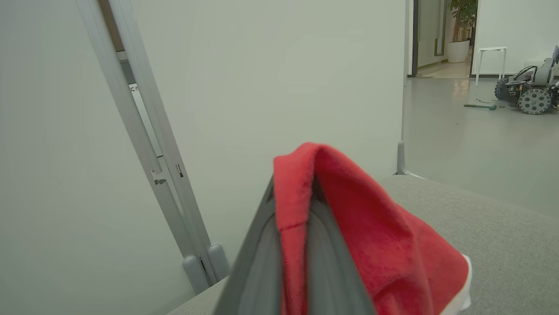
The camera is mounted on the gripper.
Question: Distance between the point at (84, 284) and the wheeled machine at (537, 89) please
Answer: 3.186 meters

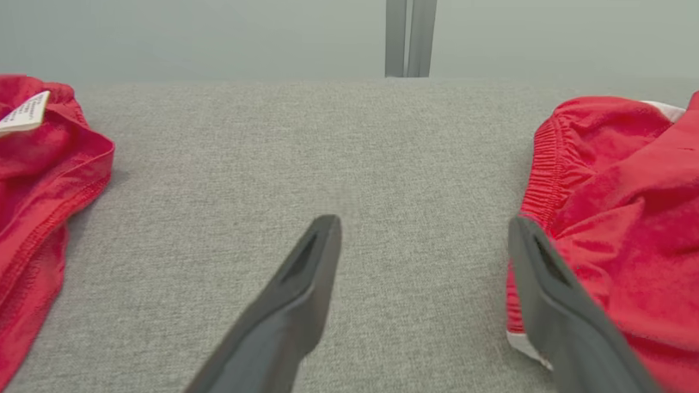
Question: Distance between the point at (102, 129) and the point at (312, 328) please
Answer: 0.294 meters

